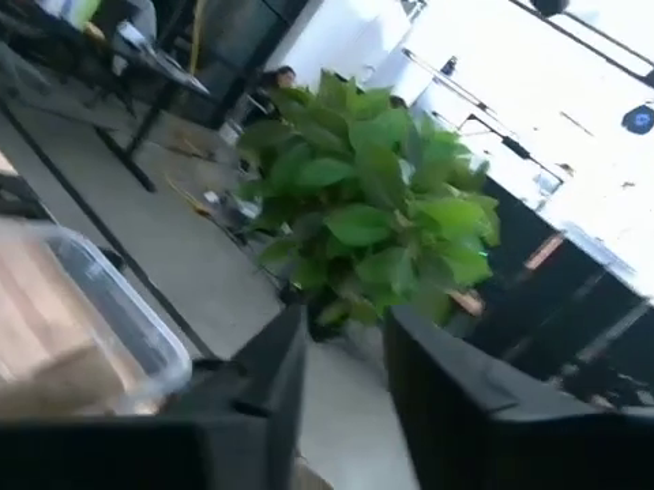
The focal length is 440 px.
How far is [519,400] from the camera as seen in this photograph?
61 mm

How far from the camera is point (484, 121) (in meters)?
4.053

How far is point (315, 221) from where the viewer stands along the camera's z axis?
0.962 feet

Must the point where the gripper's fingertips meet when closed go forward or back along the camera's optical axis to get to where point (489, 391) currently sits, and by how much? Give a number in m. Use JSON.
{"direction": "back", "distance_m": 0.045}

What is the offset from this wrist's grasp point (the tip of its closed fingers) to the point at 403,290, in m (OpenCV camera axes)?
(0.044, 0.011, 0.181)

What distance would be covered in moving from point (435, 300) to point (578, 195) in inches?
161.04

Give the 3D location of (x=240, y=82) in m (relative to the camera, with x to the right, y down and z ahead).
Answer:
(-0.958, -1.797, 4.825)

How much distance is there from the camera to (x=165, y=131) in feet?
14.065

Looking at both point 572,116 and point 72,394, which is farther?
point 572,116

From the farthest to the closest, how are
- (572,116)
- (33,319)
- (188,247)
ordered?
(572,116) > (188,247) > (33,319)

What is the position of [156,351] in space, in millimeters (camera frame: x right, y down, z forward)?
(-148, 92, 374)

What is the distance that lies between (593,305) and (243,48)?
4.184 m

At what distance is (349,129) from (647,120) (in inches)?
165.24

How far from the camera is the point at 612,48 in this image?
11.699 feet

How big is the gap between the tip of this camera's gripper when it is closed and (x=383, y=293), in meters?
0.192

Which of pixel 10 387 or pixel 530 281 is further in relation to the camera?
pixel 530 281

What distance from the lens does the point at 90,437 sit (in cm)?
3.3

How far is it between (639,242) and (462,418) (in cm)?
442.0

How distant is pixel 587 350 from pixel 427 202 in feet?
14.250

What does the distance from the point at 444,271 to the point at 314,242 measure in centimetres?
8.8

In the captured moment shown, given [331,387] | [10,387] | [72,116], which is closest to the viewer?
[10,387]

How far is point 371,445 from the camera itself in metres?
2.411

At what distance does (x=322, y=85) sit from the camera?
1.108ft

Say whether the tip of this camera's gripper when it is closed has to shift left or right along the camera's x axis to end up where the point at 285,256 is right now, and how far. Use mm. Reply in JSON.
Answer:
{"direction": "left", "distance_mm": 37}

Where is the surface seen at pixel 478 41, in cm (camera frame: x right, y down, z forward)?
(137.0, -184.3, 403.2)

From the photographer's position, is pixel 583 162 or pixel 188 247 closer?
pixel 188 247

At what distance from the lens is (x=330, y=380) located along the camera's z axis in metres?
2.667
